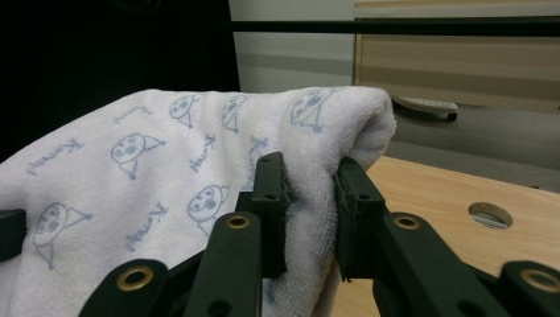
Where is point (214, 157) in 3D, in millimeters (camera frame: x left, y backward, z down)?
(34, -153, -1)

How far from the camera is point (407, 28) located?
0.933m

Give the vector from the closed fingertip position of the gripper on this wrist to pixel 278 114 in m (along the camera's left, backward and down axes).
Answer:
(0.009, -0.010, -0.027)

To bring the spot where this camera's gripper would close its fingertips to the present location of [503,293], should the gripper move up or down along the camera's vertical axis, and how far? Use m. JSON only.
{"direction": "down", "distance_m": 0.019}

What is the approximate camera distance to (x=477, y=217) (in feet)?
1.244

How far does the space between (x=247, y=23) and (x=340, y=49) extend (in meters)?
0.442

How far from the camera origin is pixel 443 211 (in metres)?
0.393

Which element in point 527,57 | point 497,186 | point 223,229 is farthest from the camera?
point 527,57

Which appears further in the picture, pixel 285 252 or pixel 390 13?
pixel 390 13

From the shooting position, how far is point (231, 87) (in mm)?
1538

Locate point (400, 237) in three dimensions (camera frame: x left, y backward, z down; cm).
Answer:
(-2.8, -6.6, 1.8)

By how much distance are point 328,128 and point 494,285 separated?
0.058 m

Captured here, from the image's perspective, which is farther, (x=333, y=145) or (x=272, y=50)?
(x=272, y=50)

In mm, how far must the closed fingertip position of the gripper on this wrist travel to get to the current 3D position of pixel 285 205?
25

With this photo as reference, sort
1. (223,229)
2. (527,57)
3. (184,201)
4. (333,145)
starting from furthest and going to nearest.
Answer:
1. (527,57)
2. (184,201)
3. (333,145)
4. (223,229)

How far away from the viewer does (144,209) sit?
133 mm

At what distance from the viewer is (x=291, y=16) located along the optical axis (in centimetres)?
135.8

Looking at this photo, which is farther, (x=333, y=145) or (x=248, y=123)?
(x=248, y=123)

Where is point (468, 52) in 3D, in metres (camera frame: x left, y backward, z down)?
(-0.763, -1.145, -0.432)

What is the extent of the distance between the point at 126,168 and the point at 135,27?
3.702 ft

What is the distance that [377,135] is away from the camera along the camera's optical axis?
0.112 m

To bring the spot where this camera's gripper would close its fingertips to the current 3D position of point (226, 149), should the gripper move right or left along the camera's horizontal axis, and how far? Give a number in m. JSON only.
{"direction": "left", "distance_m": 0.036}

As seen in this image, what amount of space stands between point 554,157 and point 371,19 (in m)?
1.097

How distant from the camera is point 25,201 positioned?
12.3 centimetres

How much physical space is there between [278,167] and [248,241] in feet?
0.114

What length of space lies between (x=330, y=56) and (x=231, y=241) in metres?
1.434

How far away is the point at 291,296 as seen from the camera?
0.083 meters
